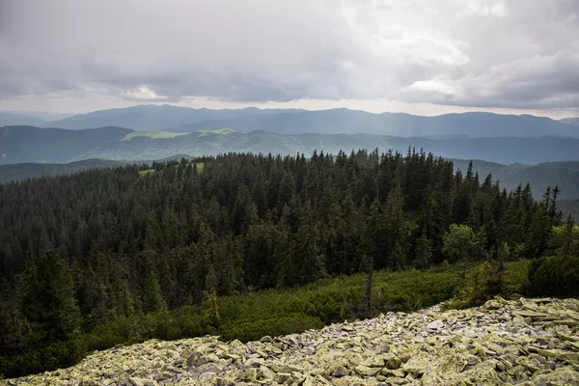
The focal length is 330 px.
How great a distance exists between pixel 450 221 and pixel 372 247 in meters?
22.8

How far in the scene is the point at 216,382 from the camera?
14.8 m

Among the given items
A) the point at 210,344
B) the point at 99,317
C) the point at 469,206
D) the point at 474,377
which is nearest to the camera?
the point at 474,377

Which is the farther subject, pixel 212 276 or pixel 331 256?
pixel 331 256

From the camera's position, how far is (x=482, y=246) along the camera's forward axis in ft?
189

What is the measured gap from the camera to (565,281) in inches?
822

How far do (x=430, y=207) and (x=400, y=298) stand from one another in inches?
1928

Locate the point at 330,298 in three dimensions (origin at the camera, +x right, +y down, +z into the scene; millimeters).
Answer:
(3848, 9915, 31125)

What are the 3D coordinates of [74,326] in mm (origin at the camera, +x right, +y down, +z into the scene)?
(-19480, 12125, 30094)

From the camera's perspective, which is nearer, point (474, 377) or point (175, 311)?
point (474, 377)

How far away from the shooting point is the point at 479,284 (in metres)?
24.3

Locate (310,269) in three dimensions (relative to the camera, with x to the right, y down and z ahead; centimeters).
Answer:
(352, 1300, 5622)

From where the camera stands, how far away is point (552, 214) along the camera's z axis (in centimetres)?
6919

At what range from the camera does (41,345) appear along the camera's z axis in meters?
28.0

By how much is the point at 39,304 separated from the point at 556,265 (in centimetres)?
4032

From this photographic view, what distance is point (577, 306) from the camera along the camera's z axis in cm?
1802

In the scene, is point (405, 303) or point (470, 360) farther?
point (405, 303)

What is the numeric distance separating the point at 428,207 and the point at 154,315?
194 ft

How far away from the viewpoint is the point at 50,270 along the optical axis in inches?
1160

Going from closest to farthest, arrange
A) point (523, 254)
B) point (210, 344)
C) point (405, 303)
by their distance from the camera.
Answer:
1. point (210, 344)
2. point (405, 303)
3. point (523, 254)

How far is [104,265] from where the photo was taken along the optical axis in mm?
76875

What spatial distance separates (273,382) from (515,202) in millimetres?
79912

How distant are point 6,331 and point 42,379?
823 inches
